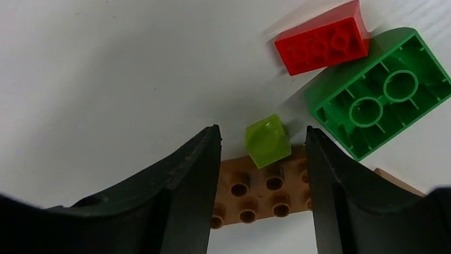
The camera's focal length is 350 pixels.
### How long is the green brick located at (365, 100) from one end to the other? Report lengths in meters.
~0.047 m

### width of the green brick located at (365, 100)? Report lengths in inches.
~1.3 in

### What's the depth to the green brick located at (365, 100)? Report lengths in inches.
~5.5 in

